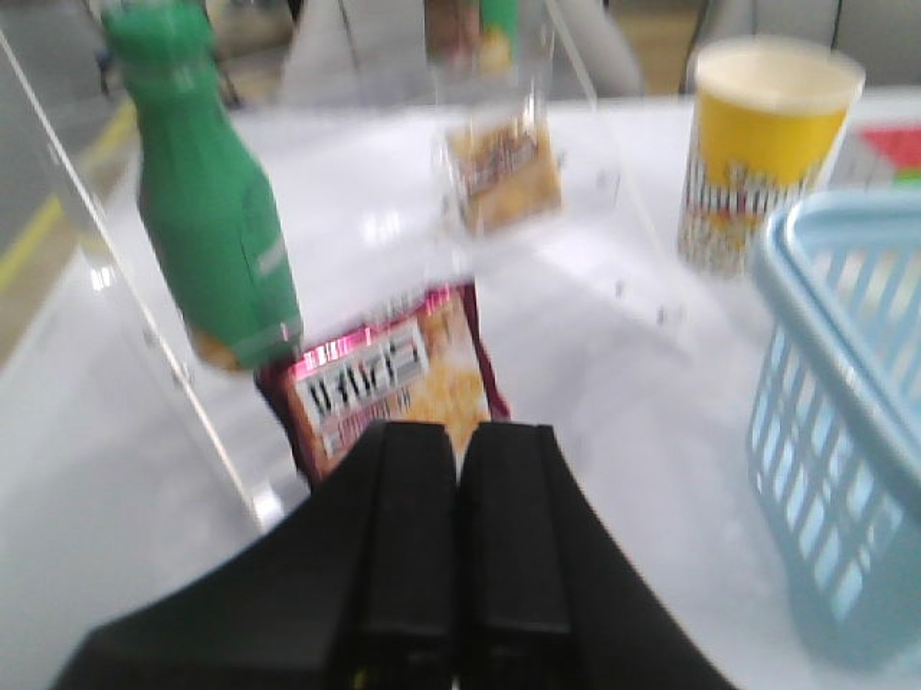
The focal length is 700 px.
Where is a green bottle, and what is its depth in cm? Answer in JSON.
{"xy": [206, 201], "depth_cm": 33.8}
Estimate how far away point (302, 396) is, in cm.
38.0
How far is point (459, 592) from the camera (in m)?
0.079
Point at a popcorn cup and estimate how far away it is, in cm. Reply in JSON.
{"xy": [774, 97], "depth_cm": 54.8}
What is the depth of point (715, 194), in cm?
57.7
